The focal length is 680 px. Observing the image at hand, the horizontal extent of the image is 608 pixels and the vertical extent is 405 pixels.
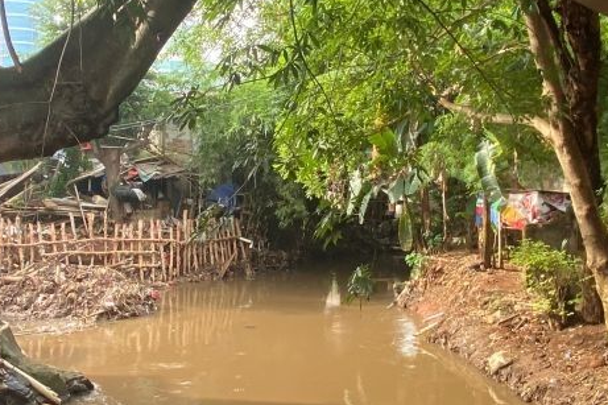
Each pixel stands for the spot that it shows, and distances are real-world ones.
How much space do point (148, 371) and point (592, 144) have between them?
7396 mm

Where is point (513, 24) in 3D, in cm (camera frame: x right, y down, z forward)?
(249, -212, 819)

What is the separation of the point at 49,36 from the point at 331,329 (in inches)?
511

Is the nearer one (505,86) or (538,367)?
(505,86)

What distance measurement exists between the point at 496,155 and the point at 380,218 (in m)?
13.5

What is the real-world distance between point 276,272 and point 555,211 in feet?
35.2

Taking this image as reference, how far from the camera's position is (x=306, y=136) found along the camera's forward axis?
546cm

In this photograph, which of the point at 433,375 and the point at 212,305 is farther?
the point at 212,305

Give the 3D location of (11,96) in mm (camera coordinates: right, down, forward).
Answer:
(-1298, -467, 3019)

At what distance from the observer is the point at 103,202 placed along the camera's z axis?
2098 cm

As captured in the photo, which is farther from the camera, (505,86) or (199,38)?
(199,38)

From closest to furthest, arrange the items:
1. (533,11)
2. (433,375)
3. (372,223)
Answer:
(533,11)
(433,375)
(372,223)

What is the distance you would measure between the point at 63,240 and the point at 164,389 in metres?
8.14

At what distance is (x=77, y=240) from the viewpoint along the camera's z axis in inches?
672

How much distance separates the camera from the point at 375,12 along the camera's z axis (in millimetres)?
6380

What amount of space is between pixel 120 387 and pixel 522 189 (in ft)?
30.4

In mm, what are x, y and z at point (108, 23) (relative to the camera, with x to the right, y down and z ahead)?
(-910, -835, 3184)

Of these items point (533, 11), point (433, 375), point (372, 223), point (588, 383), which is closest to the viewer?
point (533, 11)

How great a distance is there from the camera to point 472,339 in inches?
448

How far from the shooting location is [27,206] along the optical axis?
19.7m

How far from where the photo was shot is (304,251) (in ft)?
78.2

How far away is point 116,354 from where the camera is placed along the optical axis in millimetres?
11981

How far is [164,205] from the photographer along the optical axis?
2225cm
